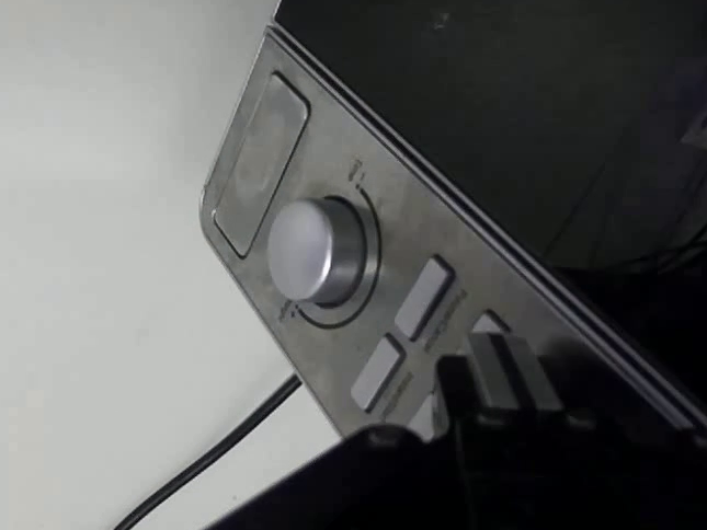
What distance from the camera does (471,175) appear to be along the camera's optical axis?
0.186 metres

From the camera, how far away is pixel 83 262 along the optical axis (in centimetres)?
28.9

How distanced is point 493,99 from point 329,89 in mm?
62

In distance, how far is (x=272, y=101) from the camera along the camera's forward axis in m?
0.247

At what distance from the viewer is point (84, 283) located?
295 millimetres

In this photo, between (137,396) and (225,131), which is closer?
(225,131)

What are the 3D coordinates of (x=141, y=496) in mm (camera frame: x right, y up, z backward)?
(-117, -128, -409)

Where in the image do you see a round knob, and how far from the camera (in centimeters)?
[316,250], 21.1 centimeters

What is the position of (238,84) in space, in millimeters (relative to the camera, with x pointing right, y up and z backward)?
(-42, 66, -277)

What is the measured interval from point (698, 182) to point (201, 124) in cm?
18.3

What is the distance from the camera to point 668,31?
0.500 feet

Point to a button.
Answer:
[490, 324]

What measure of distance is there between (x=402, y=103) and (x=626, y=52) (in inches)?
2.48

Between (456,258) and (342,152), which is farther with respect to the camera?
(342,152)

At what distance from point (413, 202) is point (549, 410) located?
8.4 cm

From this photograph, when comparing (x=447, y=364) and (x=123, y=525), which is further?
(x=123, y=525)

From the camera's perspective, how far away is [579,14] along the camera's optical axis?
0.546 ft

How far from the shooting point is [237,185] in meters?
0.260

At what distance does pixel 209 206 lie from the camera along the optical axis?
0.896ft
